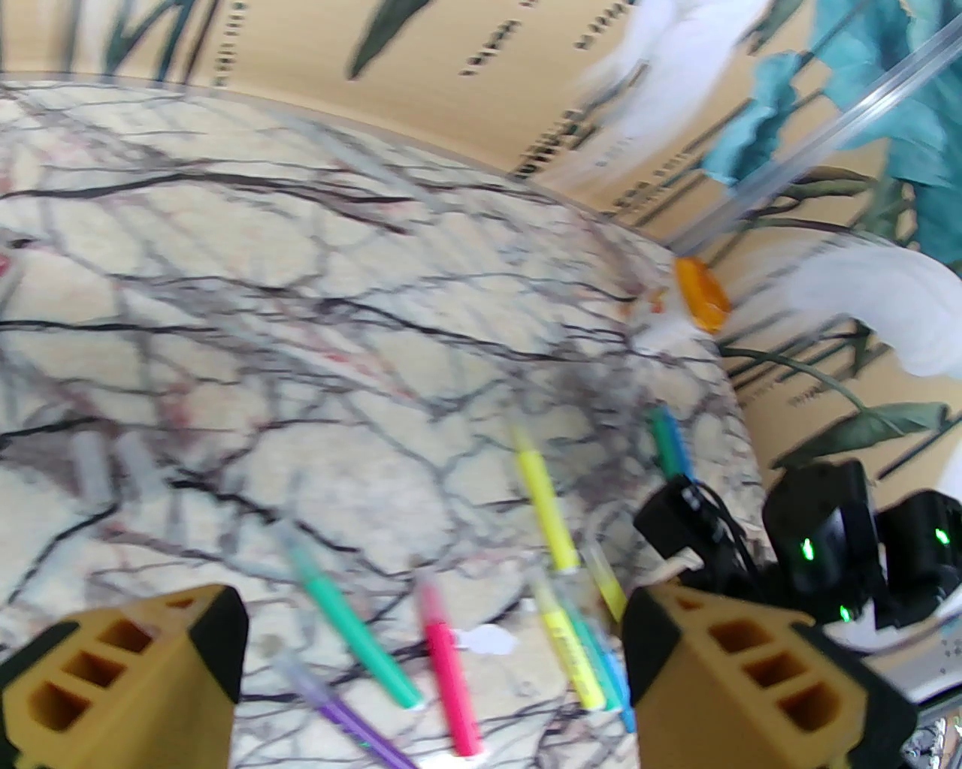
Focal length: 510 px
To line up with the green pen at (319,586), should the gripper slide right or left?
left
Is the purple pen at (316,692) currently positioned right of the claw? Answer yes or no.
no
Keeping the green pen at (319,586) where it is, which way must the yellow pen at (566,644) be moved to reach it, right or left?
left
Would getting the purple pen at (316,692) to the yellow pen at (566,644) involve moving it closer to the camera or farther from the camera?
farther
